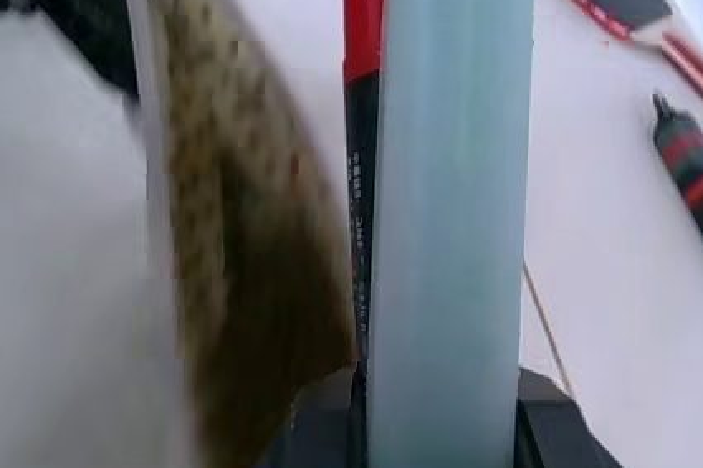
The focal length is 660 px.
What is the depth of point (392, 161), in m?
0.074
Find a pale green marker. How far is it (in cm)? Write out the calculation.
Position in the image: (454, 129)
Endpoints: (370, 330), (518, 334)
Apparent size = sqrt((518 - 370)**2 + (334 - 330)**2) = 148 px
Actual size ~ 1.7 cm
Depth = focal length * actual size / apparent size = 660 * 1.7 / 148 = 7.6 cm
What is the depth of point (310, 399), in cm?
7.7
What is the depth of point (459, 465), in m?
0.072
